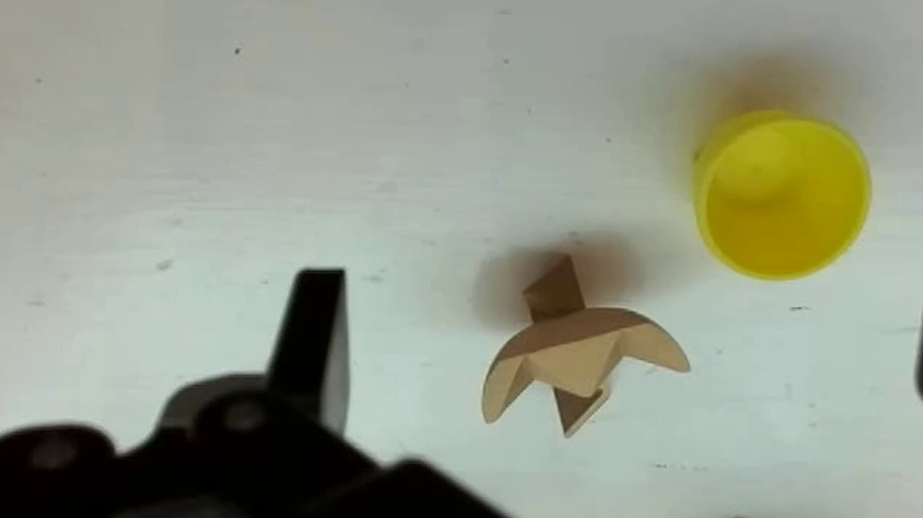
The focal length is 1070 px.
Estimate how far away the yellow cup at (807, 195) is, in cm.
35.1
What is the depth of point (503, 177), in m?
0.40
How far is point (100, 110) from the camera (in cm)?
38.9
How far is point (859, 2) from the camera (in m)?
0.38
